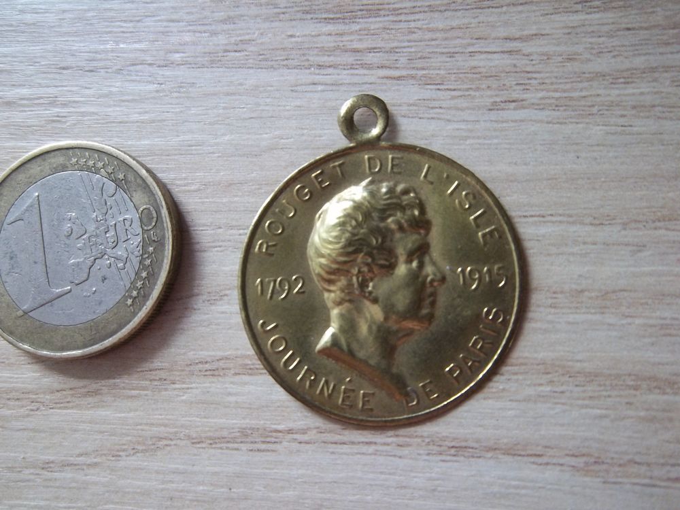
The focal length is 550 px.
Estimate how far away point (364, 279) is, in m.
0.054
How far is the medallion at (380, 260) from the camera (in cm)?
5.5
